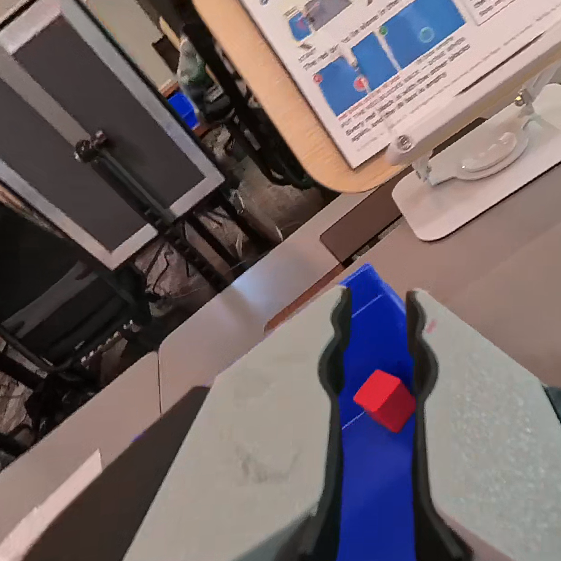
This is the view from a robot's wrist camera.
- From this vantage point, how far off is the blue box at pixel (379, 545) in millimeters? A rough figure will do. Tell me briefly.
- Around 288 millimetres.
- What is the Euclidean distance between the small red cube at pixel (383, 400) and point (15, 417) in millimeters? A rough figure will do. Answer in a sentence.
- I'd say 3560 millimetres.
- What's the camera's distance to the small red cube at pixel (383, 400) in millimeters? A rough figure will do. Tell me briefly.
- Roughly 331 millimetres from the viewpoint.
- How far into the scene is point (282, 180), counting from the camera in millimeters? A rough figure will do. Tell me briefly.
- Close to 2129 millimetres.
